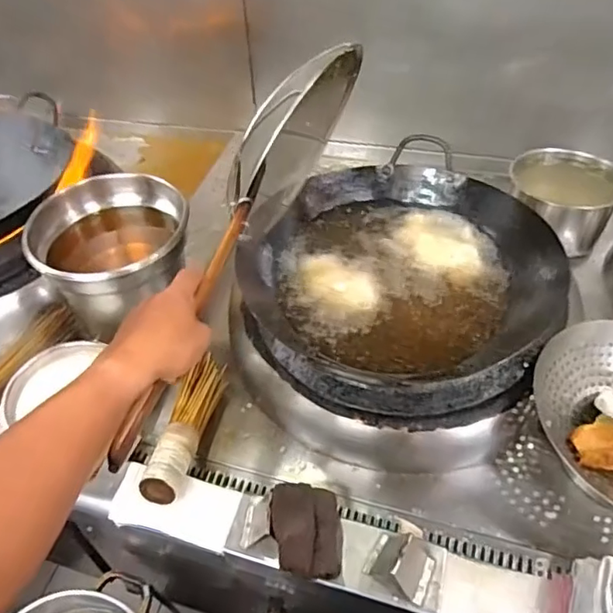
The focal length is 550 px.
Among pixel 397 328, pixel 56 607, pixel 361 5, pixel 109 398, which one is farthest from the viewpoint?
pixel 361 5

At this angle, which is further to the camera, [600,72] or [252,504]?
[600,72]

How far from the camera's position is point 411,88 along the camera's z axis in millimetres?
1321

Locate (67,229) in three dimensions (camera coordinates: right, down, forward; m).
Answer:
(-0.375, -0.121, 0.840)

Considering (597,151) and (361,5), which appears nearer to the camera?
(361,5)

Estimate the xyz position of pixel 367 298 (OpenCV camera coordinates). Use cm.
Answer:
(8.4, -1.1, 77.8)

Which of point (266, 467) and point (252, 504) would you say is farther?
point (266, 467)

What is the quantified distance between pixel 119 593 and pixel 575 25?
1.469 m

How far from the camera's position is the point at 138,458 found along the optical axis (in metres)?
0.797

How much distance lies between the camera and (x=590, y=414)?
2.519 feet

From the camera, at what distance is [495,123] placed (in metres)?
1.384

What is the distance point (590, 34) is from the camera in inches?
47.91

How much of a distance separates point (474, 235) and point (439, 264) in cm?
8.7

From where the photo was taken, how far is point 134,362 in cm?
42.6

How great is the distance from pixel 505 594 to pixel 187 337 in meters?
0.461

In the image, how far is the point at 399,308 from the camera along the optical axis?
76.6 cm

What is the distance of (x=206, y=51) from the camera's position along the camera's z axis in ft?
4.121

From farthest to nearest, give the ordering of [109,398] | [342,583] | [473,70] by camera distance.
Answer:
[473,70] → [342,583] → [109,398]

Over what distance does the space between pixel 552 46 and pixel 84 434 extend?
4.229 ft

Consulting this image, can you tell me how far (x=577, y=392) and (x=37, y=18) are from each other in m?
1.612

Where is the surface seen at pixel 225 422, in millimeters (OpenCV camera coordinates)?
(-126, 181, 851)

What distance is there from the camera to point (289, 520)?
0.622 metres

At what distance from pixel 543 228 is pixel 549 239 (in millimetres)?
19
